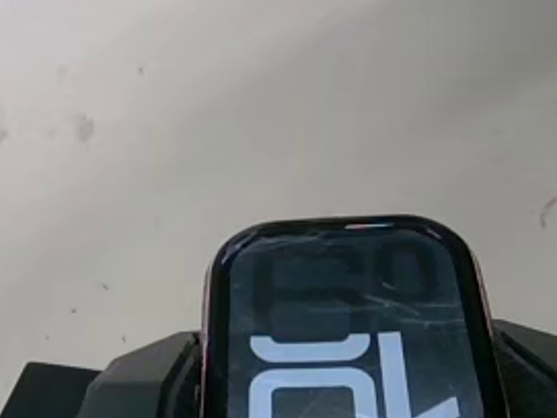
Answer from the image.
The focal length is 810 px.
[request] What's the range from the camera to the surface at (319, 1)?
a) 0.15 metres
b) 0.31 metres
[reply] b) 0.31 metres
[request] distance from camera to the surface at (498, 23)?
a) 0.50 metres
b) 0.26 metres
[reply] b) 0.26 metres
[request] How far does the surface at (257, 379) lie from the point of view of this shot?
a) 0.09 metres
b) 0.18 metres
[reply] a) 0.09 metres
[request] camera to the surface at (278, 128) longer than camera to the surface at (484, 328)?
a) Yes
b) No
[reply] a) Yes
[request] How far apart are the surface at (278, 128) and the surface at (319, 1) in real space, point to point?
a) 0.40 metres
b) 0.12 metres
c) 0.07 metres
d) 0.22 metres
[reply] c) 0.07 metres
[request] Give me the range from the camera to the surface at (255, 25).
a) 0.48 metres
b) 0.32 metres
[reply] b) 0.32 metres
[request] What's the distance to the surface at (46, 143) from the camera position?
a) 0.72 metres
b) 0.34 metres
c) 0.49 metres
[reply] b) 0.34 metres
